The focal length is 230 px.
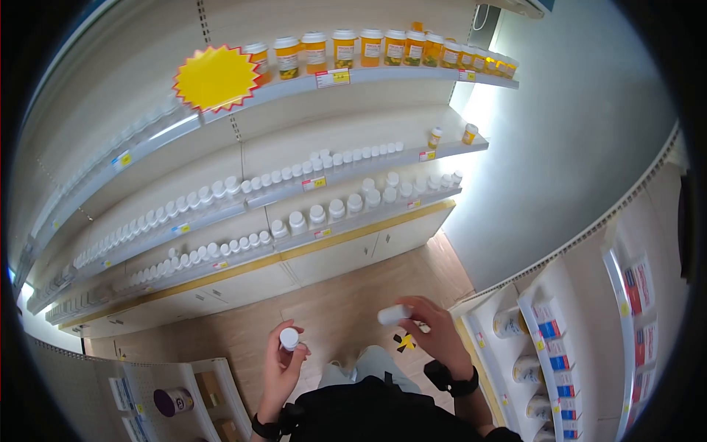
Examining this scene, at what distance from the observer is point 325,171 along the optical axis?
598mm

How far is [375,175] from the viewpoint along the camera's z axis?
3.197ft

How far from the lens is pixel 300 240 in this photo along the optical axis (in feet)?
2.844

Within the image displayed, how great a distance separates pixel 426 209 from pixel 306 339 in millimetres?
1030

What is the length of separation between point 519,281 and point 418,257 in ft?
2.595

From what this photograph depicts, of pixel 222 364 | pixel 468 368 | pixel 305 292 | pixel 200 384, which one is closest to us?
pixel 468 368

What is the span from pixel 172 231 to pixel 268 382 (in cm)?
52.3

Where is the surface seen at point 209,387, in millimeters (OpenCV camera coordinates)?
(-744, 845, 780)

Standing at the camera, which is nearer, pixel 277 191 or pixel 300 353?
pixel 300 353

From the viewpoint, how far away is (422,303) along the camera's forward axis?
0.300m

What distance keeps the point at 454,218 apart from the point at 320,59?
147.0cm

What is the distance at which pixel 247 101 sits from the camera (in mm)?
328

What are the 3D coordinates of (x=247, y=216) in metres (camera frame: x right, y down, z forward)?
(-0.425, -0.040, 0.861)

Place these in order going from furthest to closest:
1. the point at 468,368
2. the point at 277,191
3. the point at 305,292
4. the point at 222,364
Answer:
the point at 305,292, the point at 222,364, the point at 277,191, the point at 468,368

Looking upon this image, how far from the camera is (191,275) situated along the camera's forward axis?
2.498 ft

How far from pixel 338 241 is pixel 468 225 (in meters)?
1.105

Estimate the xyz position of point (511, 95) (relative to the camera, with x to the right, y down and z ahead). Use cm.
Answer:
(86.0, -70.2, 82.7)

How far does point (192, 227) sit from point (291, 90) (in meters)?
0.472

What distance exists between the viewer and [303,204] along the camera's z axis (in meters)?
0.878

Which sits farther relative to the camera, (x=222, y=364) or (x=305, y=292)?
(x=305, y=292)

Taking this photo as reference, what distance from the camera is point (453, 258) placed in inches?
61.19

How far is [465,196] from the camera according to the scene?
134.3cm
